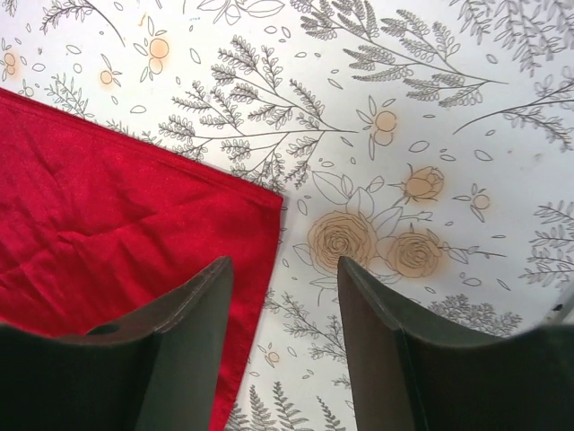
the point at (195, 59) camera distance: 20.2 centimetres
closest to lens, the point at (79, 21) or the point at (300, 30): the point at (300, 30)
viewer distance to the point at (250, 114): 20.1 centimetres
